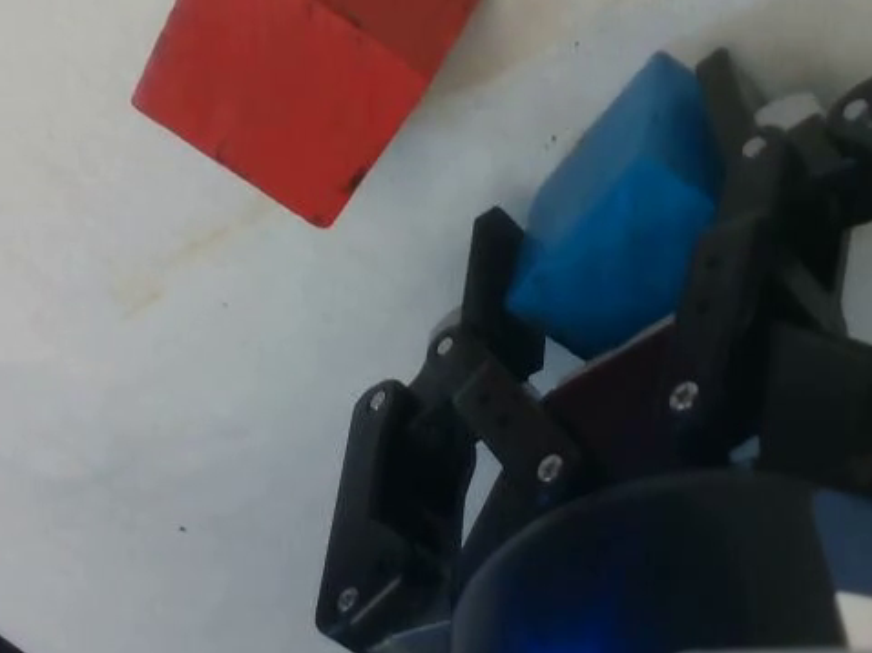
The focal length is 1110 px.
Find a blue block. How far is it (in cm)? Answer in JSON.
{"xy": [624, 207], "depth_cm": 21.3}
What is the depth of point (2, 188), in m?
0.333
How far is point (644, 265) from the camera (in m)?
0.219
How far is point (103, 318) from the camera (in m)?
0.359
